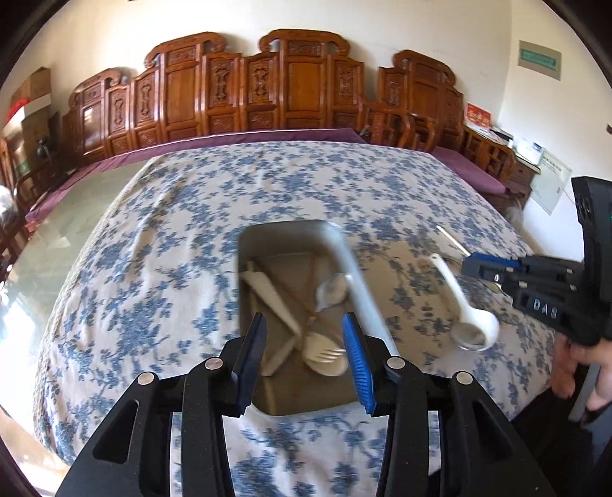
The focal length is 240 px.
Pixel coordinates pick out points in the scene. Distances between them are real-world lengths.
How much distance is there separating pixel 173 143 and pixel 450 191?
1322 mm

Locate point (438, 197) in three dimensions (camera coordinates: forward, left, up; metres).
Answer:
(0.483, -0.317, 0.149)

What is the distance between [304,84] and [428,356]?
4.514ft

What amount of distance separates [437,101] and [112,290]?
1837mm

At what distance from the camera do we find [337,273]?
29.5cm

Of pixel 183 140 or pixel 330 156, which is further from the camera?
pixel 183 140

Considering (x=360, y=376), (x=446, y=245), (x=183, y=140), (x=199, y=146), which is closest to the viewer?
(x=360, y=376)

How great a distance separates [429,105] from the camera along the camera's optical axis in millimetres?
1154

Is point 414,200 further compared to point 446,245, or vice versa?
point 414,200

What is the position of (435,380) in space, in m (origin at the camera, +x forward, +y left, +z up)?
(0.066, -0.046, -0.043)

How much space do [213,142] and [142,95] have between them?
65.8cm

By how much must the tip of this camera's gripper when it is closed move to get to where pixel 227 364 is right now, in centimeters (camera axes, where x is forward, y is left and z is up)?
(-5.2, 2.9, -0.4)

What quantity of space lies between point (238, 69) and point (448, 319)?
143.5 centimetres

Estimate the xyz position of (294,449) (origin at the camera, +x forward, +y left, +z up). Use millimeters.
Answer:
(153, 9, -161)

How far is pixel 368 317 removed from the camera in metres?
0.216

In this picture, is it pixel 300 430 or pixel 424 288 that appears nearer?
pixel 300 430

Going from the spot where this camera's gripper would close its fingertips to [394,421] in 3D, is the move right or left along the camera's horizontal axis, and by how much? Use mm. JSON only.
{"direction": "right", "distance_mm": 25}

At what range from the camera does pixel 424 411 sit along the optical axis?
51mm

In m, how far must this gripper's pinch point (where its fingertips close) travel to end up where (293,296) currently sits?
0.138

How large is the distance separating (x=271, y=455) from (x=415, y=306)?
9.16 inches

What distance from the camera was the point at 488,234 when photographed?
401mm

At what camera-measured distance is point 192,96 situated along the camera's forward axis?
97.7 centimetres

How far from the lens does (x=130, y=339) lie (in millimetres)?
205

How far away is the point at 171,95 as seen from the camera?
0.940 meters

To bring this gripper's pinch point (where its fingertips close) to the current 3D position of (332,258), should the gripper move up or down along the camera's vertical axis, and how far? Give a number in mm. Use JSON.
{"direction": "up", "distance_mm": 37}

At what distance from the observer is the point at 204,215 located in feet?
1.217

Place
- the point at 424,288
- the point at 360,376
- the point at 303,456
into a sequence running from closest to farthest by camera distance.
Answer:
1. the point at 360,376
2. the point at 303,456
3. the point at 424,288
